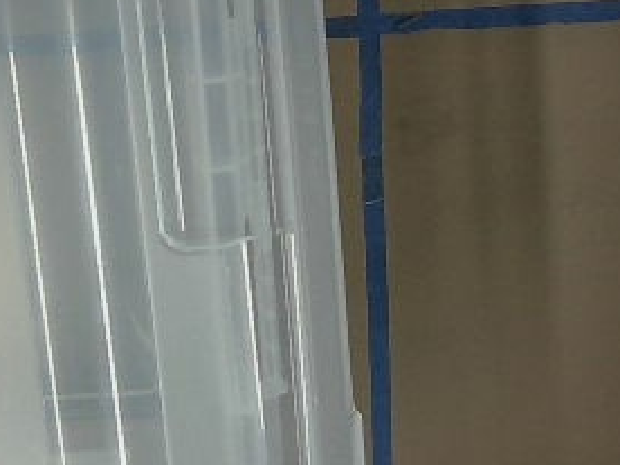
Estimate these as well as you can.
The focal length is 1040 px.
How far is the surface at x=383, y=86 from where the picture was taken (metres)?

Approximately 0.488 metres.

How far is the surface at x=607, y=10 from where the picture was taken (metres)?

Approximately 0.485 metres.

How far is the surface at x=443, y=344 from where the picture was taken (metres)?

Approximately 0.522 metres.

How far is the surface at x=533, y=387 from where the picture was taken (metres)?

Approximately 0.530 metres.

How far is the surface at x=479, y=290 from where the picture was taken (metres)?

Approximately 0.516 metres.

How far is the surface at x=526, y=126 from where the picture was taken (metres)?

Approximately 0.497 metres.

